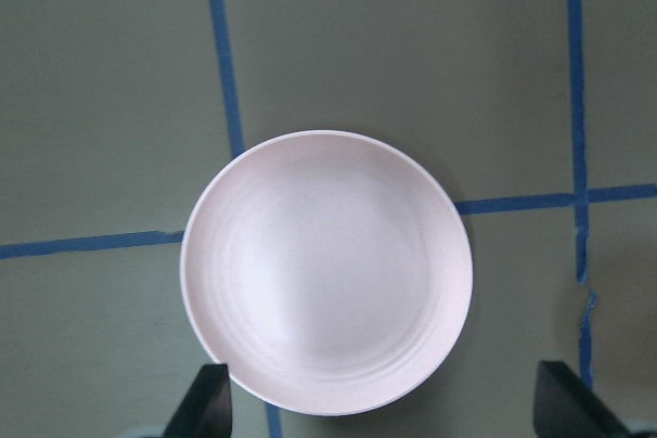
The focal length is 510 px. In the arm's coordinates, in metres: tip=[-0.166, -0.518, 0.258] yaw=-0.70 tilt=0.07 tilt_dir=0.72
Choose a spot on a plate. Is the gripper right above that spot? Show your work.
Plate: at (325, 263)
Spot straight below the gripper: (364, 271)
Error right in the picture: about -0.028 m
Error up in the picture: about 0.007 m
Picture right, in the arm's axes = (cos(yaw), sin(yaw)) = (cos(-0.70), sin(-0.70)) = (0.765, -0.644)
Picture up, in the arm's axes = (-sin(yaw), cos(yaw)) = (0.644, 0.765)
Move = error right * picture right + error up * picture up = -0.028 * (0.765, -0.644) + 0.007 * (0.644, 0.765) = (-0.017, 0.023) m
New position = tip + move = (-0.166, -0.518) + (-0.017, 0.023) = (-0.183, -0.495) m
Length of the move = sqrt((-0.017)^2 + 0.023^2) = 0.029 m
Lined up (within 0.02 m)? 0.029 >= 0.02, so no
